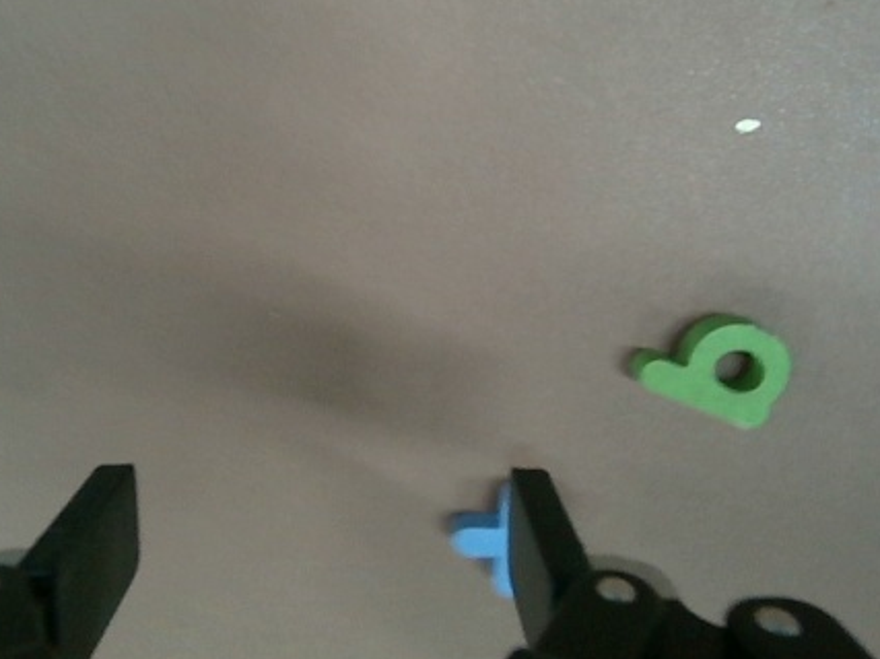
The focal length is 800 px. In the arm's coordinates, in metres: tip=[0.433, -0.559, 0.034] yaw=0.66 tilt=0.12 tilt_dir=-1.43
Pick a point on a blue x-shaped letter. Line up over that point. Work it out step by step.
Blue x-shaped letter: pixel (483, 532)
Going straight down, the gripper lands at: (340, 437)
Error right in the image: about 0.035 m
Error up in the image: about -0.022 m
Image right, in the arm's axes = (cos(yaw), sin(yaw)) = (cos(0.66), sin(0.66)) = (0.790, 0.613)
Image up, in the arm's axes = (-sin(yaw), cos(yaw)) = (-0.613, 0.790)
Move = error right * image right + error up * image up = 0.035 * (0.790, 0.613) + (-0.022) * (-0.613, 0.790) = (0.041, 0.004) m
New position = tip + move = (0.433, -0.559) + (0.041, 0.004) = (0.474, -0.555) m
Distance to move = sqrt(0.041^2 + 0.004^2) = 0.041 m
Lined up already (within 0.02 m)? 0.041 >= 0.02, so no
